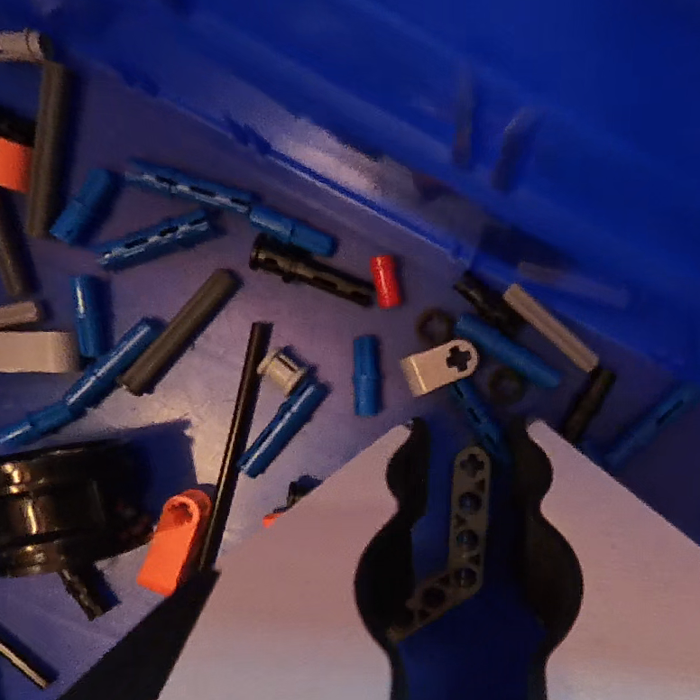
Which one's further back, the spot at [208, 649] or the spot at [366, 219]? Answer: The spot at [366, 219].
Which one's further back, the spot at [465, 350] or the spot at [574, 598]? Answer: The spot at [465, 350].
Which one's further back, the spot at [639, 52] or the spot at [587, 536]? Answer: The spot at [587, 536].
Please compute the straight-line distance between the spot at [216, 557] and the spot at [208, 649]. Answer: 8.0 cm.
How far apart are the spot at [587, 536] and the spot at [639, 52] in real space, point to point? Answer: 5.9 cm.
